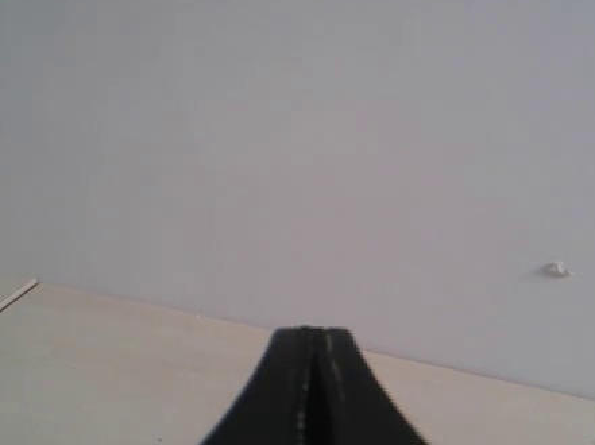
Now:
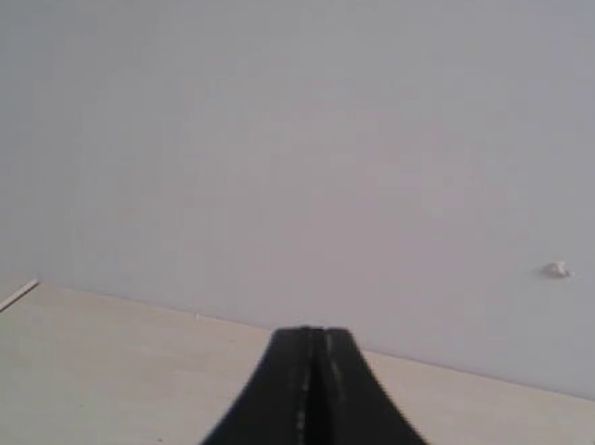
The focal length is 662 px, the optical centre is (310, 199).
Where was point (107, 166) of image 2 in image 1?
[106, 166]
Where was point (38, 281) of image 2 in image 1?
[37, 281]
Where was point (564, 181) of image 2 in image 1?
[564, 181]
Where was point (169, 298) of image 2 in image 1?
[168, 298]
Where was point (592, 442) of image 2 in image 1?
[592, 442]
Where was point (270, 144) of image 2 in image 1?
[269, 144]
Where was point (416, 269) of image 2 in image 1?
[415, 269]
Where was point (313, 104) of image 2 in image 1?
[312, 104]
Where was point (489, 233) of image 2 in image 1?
[488, 233]
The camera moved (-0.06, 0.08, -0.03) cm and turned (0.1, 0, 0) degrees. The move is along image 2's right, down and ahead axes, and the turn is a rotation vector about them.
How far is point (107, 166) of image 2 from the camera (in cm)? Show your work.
In image 1: (106, 166)
Lens distortion: small
Corrected for the turn = (106, 166) rotated by (-0.1, 0, 0) degrees = (106, 167)
Parallax in x = 106 - 107 = -1 px, too small to triangulate
Depth ~ 63.2 cm
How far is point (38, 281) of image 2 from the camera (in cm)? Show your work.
In image 1: (37, 281)
Lens distortion: small
Corrected for the turn = (37, 281) rotated by (-0.1, 0, 0) degrees = (37, 282)
Parallax in x = 37 - 38 = -1 px, too small to triangulate
Depth ~ 70.5 cm
